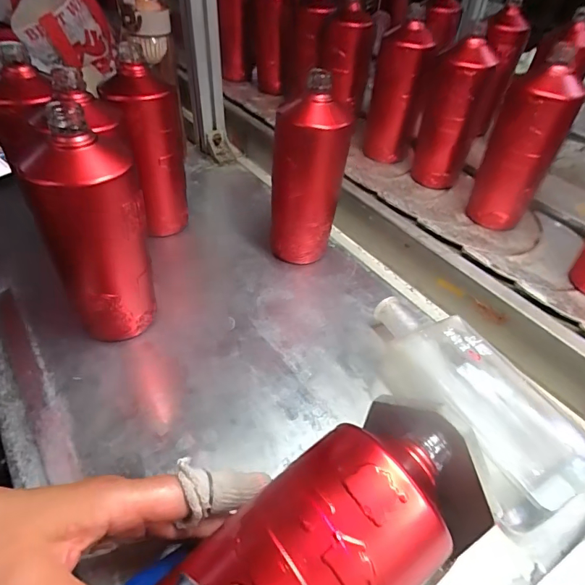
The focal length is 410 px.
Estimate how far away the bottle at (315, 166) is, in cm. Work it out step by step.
Edge pixels: (318, 68), (302, 264)
Actual span ≈ 23.0 cm
Span in the image = sqrt((318 - 302)^2 + (264 - 68)^2) = 197 px
Depth = focal length * actual span / span in the image = 410 * 23.0 / 197 = 47.9 cm
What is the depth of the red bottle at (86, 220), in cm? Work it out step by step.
Edge pixels: (48, 105), (143, 333)
Actual span ≈ 22.7 cm
Span in the image = sqrt((143 - 48)^2 + (333 - 105)^2) = 247 px
Depth = focal length * actual span / span in the image = 410 * 22.7 / 247 = 37.7 cm
